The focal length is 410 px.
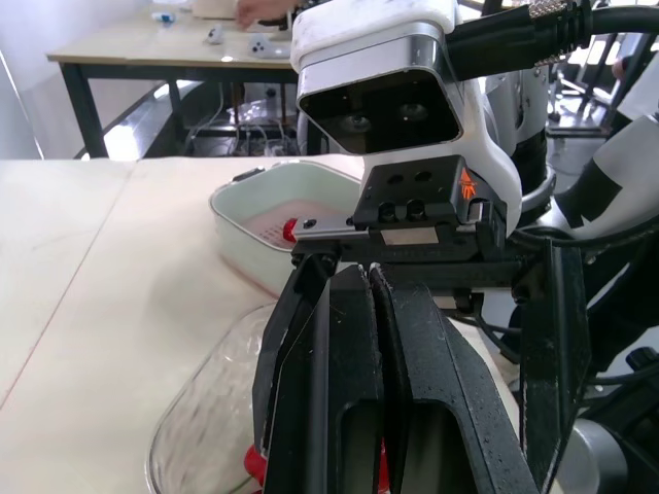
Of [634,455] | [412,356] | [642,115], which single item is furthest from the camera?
[634,455]

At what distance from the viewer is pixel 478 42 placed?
0.102 m

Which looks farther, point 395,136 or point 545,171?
point 545,171

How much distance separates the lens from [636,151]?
25.8 cm

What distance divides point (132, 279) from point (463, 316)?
0.366 metres

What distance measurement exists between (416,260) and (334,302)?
7.5 centimetres

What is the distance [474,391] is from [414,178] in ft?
0.278

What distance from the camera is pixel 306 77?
0.360 ft

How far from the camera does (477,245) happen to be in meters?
0.128

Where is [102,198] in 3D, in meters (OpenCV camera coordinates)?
(-0.305, -0.066, 0.537)

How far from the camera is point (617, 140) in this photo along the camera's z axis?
27.2cm

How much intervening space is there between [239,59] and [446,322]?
3.560 feet

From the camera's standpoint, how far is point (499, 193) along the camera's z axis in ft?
0.461

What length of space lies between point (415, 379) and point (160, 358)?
1.066 feet

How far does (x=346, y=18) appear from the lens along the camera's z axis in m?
0.105

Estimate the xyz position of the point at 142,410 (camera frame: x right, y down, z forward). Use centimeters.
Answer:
(-14.0, 12.1, 29.8)

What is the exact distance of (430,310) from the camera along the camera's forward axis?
0.235ft

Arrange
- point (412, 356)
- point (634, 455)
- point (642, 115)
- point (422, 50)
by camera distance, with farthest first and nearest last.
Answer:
point (634, 455)
point (642, 115)
point (422, 50)
point (412, 356)

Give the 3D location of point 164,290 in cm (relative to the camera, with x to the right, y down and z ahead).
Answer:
(-16.5, 4.3, 40.1)

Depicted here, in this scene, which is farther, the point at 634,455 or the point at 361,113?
the point at 634,455

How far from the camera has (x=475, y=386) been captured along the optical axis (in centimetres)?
6.1

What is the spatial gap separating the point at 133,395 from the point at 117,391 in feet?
0.046

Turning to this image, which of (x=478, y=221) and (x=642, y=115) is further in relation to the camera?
(x=642, y=115)
